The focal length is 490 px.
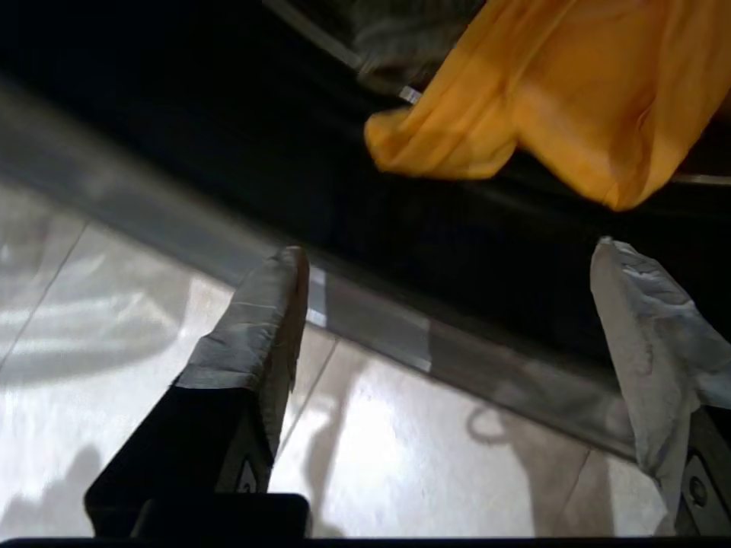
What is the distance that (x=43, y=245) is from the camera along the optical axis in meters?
0.629

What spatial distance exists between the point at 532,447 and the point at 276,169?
49.3 cm

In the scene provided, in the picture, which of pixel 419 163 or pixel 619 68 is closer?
pixel 619 68

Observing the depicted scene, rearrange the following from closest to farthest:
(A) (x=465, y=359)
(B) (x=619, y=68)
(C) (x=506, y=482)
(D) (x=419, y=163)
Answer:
(B) (x=619, y=68) → (D) (x=419, y=163) → (A) (x=465, y=359) → (C) (x=506, y=482)

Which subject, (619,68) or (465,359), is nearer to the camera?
(619,68)

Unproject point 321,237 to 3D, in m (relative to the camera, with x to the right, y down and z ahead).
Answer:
(-0.021, -0.018, 0.244)

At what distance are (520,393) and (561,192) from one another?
11.5cm

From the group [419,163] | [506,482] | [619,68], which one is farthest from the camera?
[506,482]

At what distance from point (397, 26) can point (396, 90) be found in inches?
1.12

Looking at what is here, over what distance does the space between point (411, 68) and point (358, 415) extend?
1.494ft

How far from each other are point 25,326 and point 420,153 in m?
0.587

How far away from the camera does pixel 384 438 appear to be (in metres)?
0.587

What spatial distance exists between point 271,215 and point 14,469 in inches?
22.18

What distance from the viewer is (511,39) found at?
0.203 metres

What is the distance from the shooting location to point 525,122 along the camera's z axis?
0.716 feet

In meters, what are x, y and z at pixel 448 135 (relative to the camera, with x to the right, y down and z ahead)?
(0.039, -0.065, 0.228)

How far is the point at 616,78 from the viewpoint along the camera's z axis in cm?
19.4

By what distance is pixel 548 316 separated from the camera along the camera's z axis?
0.229 metres

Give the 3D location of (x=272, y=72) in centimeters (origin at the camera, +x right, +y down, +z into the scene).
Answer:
(-4.4, -9.6, 23.8)

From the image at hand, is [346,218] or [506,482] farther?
[506,482]

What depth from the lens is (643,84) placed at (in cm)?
19.0

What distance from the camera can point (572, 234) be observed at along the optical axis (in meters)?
0.233

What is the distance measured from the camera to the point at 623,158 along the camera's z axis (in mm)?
209
